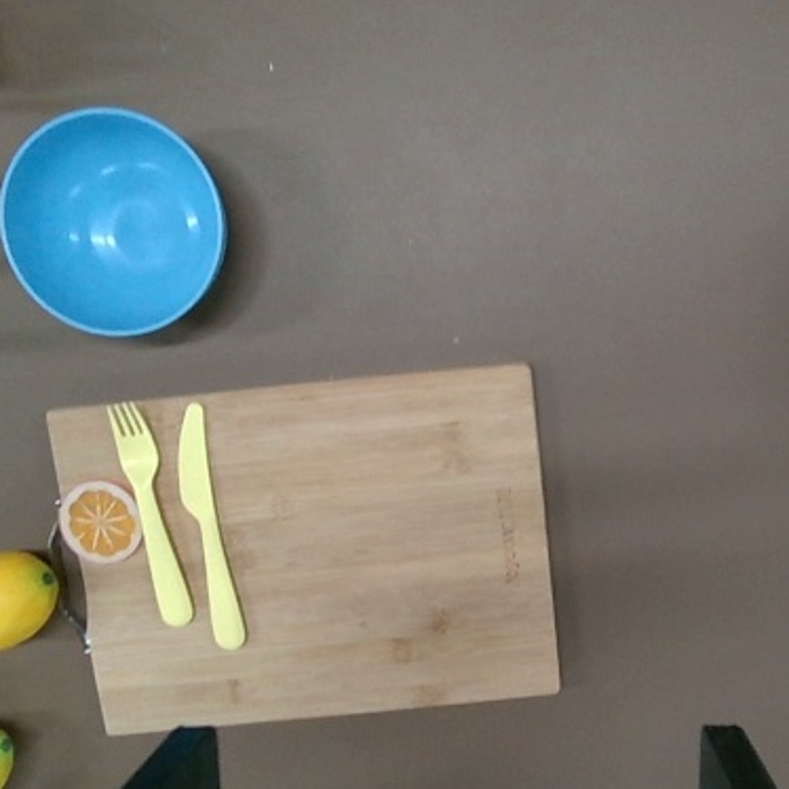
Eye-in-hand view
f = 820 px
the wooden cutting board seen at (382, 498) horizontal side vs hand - left
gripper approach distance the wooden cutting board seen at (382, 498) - 399 mm
